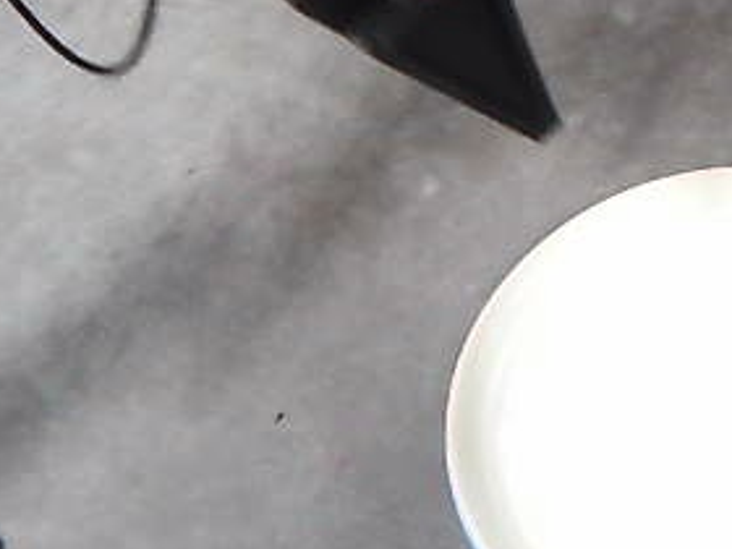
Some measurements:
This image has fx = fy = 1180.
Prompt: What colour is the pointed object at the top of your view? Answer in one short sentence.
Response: The pointed object is black.

Prompt: dist the point at (x=440, y=534) to the white plate at (x=730, y=403)?
Response: 12.5 centimetres

Prompt: Could you estimate how far the point at (x=720, y=359) is from the camera?
Response: 45.4 centimetres

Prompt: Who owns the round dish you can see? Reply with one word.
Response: Unknown

Prompt: Compute the depth of the white plate at (x=730, y=403) in camera coordinates.
Response: 44.3 centimetres

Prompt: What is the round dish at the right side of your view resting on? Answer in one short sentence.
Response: It is resting on a grey, mottled surface.

Prompt: What's the z-distance of the point at (x=194, y=69) from the camera?
Response: 69.3 centimetres

